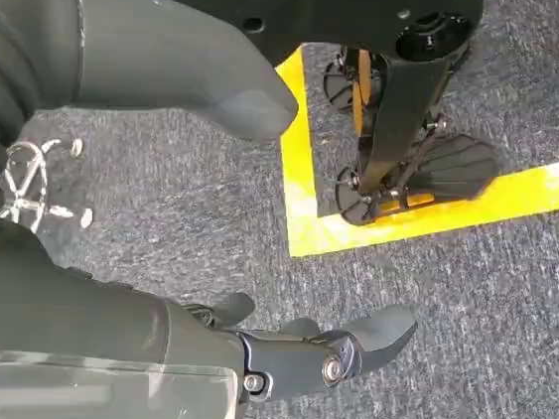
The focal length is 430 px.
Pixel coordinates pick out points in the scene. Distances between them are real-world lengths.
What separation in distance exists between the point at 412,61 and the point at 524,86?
0.399m

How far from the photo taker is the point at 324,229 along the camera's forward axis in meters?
0.748

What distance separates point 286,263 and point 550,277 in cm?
41.4

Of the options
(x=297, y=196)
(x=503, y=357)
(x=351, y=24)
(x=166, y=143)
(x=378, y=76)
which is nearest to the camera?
(x=351, y=24)

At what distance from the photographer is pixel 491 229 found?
0.598 metres

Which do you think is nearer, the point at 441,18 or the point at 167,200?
the point at 441,18

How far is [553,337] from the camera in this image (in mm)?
535

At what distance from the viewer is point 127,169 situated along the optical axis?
1.075 m

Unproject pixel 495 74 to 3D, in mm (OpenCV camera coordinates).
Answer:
(328, -204, 632)

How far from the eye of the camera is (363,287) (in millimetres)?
689

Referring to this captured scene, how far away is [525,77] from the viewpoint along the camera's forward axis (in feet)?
1.994

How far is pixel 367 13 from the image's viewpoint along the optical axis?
25.6 centimetres

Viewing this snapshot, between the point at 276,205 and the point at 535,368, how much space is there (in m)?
0.486

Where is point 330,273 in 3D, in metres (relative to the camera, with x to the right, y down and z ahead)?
(0.087, 0.109, 0.726)

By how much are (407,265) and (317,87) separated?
37.2 centimetres

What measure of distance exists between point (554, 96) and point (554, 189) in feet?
0.436

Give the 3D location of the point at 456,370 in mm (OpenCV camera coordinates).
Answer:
(250, 228, 592)

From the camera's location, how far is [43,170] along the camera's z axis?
4.167ft

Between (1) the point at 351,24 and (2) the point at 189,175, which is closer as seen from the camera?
(1) the point at 351,24

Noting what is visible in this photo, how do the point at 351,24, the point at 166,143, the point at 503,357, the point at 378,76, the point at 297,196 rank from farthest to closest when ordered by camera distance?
the point at 166,143 > the point at 297,196 > the point at 503,357 > the point at 378,76 > the point at 351,24

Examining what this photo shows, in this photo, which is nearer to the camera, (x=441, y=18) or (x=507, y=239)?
(x=441, y=18)

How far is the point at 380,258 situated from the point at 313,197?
0.556 ft

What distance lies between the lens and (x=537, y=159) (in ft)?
1.906
